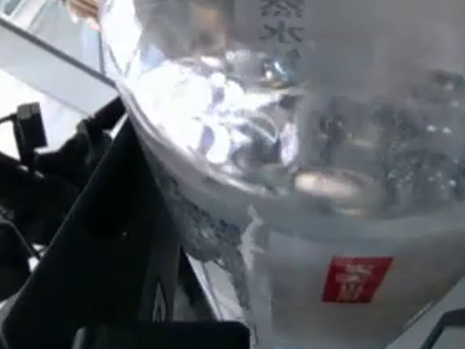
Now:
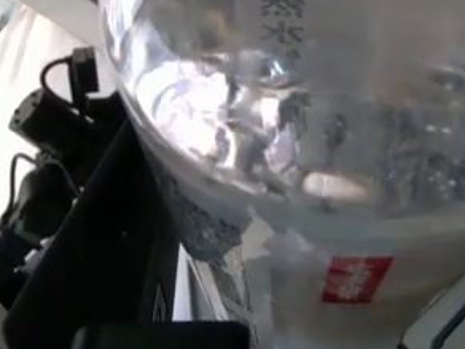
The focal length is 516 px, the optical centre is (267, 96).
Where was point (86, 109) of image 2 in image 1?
[35, 164]
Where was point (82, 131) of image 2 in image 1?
[32, 186]
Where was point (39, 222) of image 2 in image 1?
out of view
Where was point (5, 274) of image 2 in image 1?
out of view
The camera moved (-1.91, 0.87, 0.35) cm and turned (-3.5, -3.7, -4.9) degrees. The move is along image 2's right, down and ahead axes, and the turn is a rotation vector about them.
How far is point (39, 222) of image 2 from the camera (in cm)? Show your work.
Same point in image 1: out of view, so can't triangulate
Depth by eye ~ 52.5 cm
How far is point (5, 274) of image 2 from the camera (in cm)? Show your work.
Same point in image 1: out of view, so can't triangulate
Depth by eye ~ 53.9 cm
